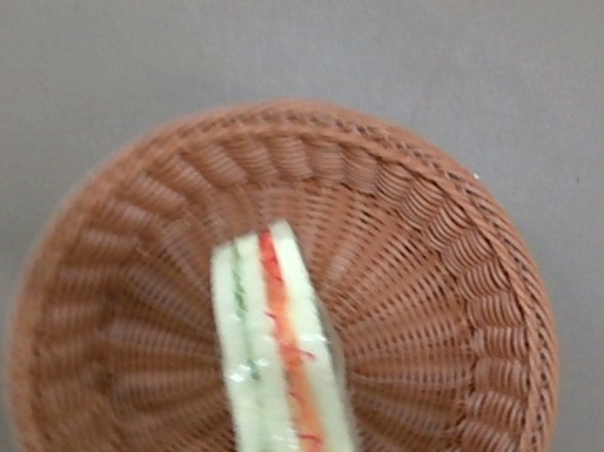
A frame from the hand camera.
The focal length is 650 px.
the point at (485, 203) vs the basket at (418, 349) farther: the basket at (418, 349)
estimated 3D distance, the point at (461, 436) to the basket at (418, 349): 2.3 inches
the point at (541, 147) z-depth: 15.0 inches
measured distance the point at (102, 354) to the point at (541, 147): 11.3 inches
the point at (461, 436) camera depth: 14.6 inches
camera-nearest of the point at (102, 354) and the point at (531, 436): the point at (531, 436)
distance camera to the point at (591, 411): 15.2 inches
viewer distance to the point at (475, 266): 13.9 inches
